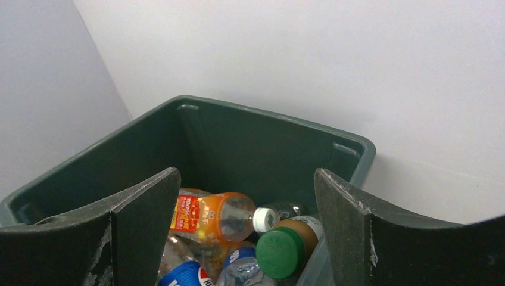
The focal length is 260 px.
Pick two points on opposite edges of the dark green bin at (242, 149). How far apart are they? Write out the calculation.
Real span ≈ 35.5 cm
Edges: (64, 162), (374, 148)
Span in the image = √((374 - 64)² + (162 - 148)²) = 310 px
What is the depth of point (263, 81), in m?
0.370
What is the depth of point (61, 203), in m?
0.303
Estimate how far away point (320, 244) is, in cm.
18.8
